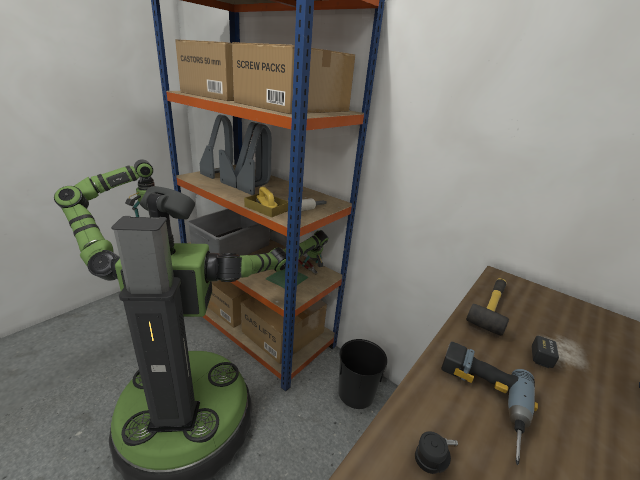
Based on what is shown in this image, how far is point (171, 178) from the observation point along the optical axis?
239.4cm

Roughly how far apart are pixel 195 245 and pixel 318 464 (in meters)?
1.082

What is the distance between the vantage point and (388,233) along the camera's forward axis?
1.589m

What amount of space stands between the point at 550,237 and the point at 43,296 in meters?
2.647

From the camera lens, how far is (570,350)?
0.915 m

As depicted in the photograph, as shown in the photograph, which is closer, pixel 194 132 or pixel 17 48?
pixel 17 48

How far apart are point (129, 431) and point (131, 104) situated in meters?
1.778

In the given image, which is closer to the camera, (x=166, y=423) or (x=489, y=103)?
(x=489, y=103)

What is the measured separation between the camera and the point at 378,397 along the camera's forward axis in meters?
1.779

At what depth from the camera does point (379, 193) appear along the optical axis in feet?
5.093

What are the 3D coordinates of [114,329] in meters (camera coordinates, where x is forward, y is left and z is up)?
(2.056, 1.266, -0.551)

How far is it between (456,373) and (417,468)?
0.251 metres

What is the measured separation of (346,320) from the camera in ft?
6.425

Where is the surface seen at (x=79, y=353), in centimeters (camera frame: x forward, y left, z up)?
(187.4, 135.1, -63.7)

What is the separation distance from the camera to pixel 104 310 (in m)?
2.197

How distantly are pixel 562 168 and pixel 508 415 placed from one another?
813mm

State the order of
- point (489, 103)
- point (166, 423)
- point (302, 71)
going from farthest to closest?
point (166, 423) > point (489, 103) > point (302, 71)

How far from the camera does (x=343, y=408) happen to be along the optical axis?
1704 millimetres

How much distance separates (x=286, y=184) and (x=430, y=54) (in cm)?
92.7

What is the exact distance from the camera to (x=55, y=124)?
177.9cm

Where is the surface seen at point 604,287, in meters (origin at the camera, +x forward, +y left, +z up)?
(1.118, -0.954, -0.159)

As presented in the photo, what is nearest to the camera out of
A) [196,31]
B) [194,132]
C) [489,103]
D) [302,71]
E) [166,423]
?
[302,71]

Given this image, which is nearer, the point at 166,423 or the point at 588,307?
the point at 588,307
